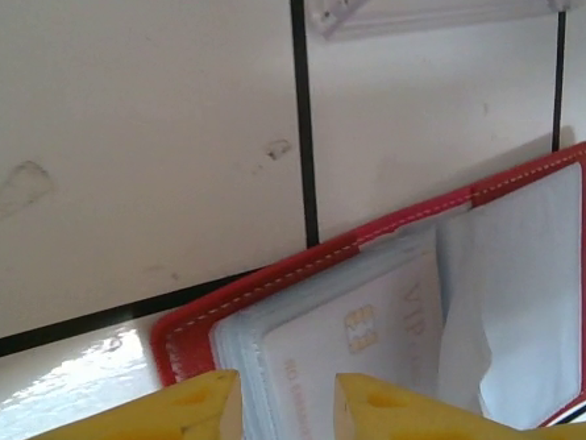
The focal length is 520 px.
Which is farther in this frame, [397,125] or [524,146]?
[524,146]

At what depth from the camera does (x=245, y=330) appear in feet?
0.390

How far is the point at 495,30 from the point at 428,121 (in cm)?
3.6

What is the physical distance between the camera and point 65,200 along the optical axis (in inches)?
3.99

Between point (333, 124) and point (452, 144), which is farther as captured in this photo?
point (452, 144)

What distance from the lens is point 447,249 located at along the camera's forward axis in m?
0.151

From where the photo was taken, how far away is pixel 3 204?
0.314 feet

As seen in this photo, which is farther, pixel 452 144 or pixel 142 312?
pixel 452 144

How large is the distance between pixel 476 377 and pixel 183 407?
11.8 centimetres

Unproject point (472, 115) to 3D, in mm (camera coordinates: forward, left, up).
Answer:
(155, -53, 31)

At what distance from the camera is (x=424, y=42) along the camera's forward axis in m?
0.140

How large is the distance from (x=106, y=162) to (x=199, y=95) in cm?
2.4

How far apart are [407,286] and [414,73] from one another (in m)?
0.058

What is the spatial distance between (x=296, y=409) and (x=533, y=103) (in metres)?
0.120

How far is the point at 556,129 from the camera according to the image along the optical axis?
0.580ft

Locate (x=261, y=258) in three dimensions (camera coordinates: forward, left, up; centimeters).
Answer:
(12.7, 0.8, -0.9)

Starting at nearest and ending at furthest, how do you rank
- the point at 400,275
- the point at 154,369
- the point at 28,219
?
the point at 28,219 → the point at 154,369 → the point at 400,275

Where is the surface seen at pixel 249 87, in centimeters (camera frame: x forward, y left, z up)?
(11.7, 1.0, 3.0)

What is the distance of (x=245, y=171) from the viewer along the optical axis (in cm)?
12.0

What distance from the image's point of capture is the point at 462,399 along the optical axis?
163mm

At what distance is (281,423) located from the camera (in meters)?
0.130

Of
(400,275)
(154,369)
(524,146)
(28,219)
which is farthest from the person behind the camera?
(524,146)

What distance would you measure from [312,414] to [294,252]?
42mm
